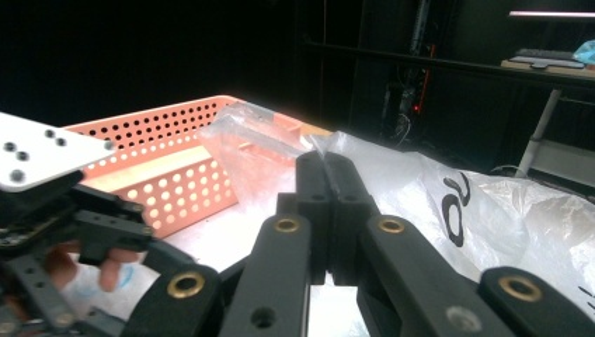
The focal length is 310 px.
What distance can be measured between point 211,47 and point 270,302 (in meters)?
1.388

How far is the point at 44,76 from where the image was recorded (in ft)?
2.911

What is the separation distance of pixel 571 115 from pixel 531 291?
64.31 inches

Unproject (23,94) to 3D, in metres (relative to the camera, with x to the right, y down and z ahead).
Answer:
(-0.786, -0.211, 0.870)

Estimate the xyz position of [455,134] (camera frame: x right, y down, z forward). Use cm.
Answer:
(89.6, -19.4, 172.1)

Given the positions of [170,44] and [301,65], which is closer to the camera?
[170,44]

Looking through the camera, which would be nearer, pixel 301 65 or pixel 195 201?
pixel 195 201

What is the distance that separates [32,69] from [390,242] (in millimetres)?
1151

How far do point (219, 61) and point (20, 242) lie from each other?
1.291 meters

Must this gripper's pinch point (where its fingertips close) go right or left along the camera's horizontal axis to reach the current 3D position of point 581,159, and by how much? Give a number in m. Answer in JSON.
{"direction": "right", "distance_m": 1.186}

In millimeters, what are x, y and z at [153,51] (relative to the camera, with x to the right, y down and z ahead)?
(-517, -422, 1094)

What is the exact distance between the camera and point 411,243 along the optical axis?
65 millimetres

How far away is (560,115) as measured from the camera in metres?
1.273

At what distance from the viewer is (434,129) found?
1837 mm

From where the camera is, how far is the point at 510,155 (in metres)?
1.487

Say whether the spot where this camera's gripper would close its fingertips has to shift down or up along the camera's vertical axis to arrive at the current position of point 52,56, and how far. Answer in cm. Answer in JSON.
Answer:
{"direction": "up", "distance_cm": 33.2}

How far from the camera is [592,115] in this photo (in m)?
1.206

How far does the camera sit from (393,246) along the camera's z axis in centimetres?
6.4

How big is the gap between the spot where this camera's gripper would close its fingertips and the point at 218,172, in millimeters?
259

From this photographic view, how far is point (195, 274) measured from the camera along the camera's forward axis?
0.190ft

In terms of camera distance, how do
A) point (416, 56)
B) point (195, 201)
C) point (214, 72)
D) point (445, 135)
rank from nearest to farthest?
point (195, 201)
point (416, 56)
point (214, 72)
point (445, 135)

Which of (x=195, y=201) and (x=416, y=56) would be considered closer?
(x=195, y=201)

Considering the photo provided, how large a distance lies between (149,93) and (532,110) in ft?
5.331

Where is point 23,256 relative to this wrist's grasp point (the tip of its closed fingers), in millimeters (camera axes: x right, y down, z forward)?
(-157, 41, 52)

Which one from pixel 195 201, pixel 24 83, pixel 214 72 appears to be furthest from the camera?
pixel 214 72

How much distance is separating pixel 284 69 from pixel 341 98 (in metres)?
0.316

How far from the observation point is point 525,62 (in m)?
1.024
